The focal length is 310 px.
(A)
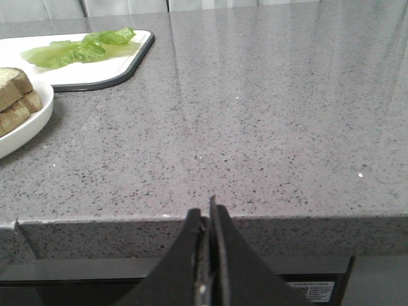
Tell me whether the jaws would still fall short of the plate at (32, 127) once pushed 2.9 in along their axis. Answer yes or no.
yes
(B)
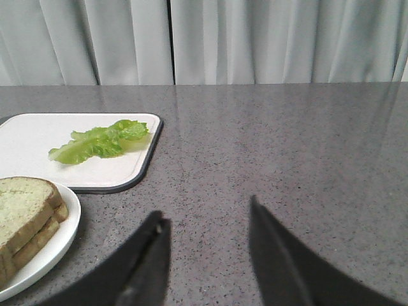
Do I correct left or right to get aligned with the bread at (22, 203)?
left
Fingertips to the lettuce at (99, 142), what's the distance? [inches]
16.9 in
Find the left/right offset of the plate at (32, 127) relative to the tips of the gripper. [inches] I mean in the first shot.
left 5.9 in
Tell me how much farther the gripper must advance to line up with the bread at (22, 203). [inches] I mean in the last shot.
8.2 in
